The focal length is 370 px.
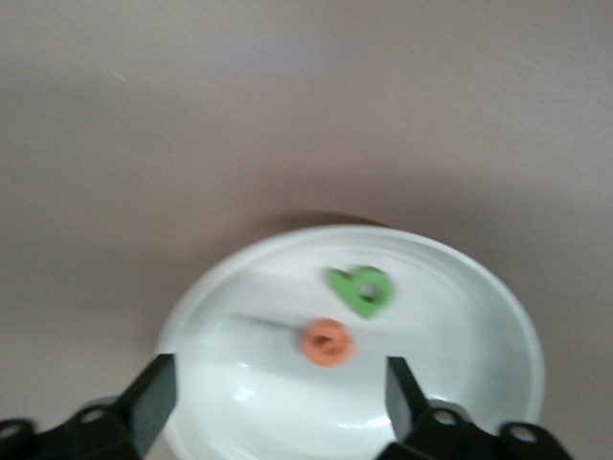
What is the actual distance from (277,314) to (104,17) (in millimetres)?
161

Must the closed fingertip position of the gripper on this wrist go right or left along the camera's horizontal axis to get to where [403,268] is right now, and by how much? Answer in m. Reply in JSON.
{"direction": "right", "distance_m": 0.058}

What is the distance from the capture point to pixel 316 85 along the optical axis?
0.550ft

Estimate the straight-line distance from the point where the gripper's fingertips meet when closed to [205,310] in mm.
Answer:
53

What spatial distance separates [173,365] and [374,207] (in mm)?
115

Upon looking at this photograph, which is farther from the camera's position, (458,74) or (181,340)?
(181,340)

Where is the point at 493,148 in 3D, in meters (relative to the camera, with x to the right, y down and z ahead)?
(0.087, -0.040, 0.174)

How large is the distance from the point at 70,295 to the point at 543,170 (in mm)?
256

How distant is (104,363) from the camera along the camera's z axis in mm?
219

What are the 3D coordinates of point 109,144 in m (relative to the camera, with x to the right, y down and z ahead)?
(-0.097, -0.042, 0.178)

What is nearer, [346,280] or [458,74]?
[458,74]

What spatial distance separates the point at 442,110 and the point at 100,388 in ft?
0.816

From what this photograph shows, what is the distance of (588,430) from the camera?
0.223m

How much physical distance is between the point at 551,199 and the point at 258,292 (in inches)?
6.08

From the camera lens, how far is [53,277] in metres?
0.202

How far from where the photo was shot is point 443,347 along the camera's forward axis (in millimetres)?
204

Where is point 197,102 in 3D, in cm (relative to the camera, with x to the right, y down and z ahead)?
(-5.2, -6.0, 17.1)

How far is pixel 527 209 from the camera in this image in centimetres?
18.3

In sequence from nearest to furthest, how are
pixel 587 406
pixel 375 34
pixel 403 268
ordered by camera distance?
pixel 375 34
pixel 403 268
pixel 587 406

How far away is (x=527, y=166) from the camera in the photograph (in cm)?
17.7

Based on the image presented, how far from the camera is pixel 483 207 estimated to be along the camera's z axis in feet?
0.602

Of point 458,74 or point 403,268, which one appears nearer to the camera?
point 458,74

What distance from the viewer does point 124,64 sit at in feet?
0.547

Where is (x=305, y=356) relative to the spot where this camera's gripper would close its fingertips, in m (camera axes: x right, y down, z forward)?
(0.009, 0.010, 0.045)

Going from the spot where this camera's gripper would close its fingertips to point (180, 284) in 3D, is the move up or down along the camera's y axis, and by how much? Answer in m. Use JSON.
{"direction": "up", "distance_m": 0.031}

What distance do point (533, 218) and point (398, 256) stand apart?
7.1cm

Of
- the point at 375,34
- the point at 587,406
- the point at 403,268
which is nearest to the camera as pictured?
the point at 375,34
